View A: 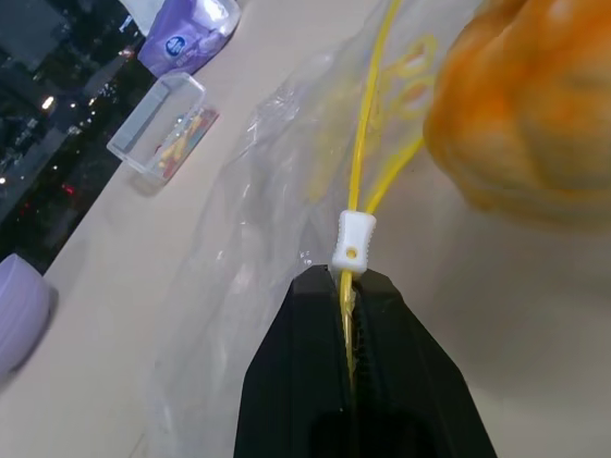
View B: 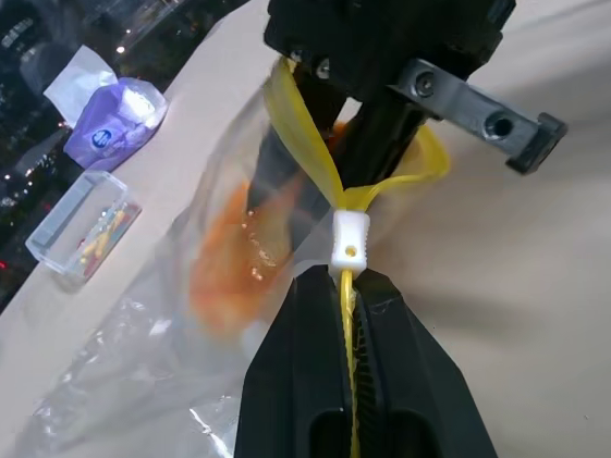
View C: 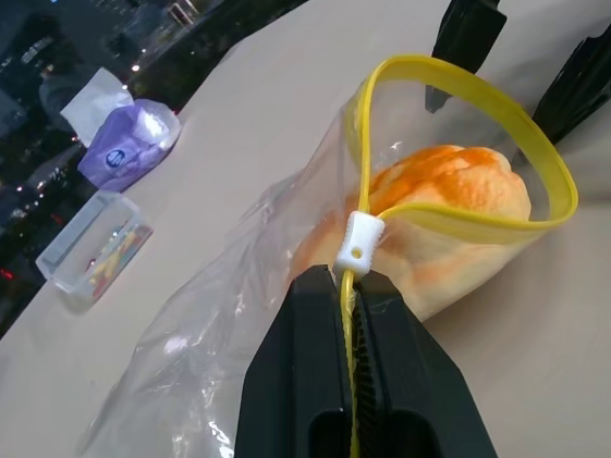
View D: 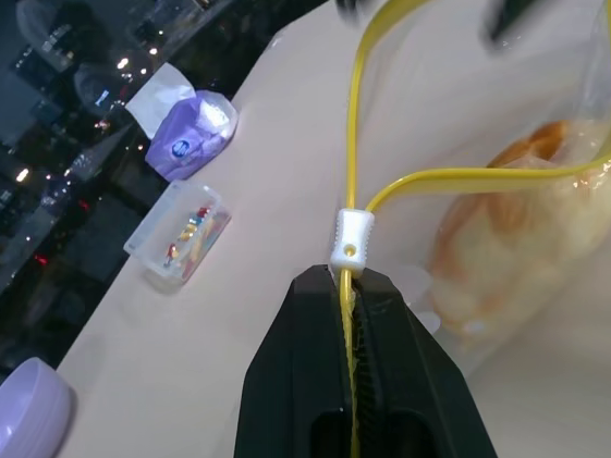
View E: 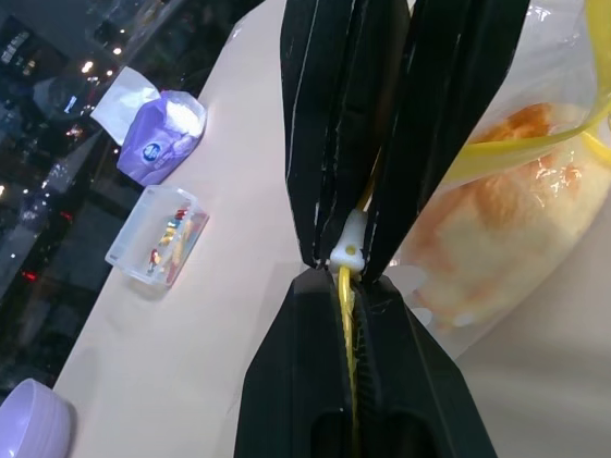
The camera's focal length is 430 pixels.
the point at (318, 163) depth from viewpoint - 7.4 cm.
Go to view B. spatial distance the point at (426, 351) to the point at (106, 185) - 40.0 cm.
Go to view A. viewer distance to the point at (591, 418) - 9.9 cm.
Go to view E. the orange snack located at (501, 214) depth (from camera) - 14.6 cm.
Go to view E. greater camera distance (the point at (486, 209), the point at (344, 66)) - The point at (486, 209).
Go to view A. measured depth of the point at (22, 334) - 35.0 cm.
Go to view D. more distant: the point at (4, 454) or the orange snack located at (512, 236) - The point at (4, 454).
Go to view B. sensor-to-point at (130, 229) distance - 39.0 cm.
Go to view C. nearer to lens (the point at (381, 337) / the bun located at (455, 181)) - The point at (381, 337).
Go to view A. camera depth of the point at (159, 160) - 39.8 cm.
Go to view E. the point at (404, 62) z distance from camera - 6.7 cm.
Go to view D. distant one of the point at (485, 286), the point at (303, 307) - The point at (485, 286).
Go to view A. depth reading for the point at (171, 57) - 49.7 cm.
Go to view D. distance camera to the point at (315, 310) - 7.3 cm.
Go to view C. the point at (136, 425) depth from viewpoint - 20.4 cm.
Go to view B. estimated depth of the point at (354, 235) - 9.3 cm.
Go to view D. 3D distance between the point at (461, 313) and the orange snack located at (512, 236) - 3.5 cm.
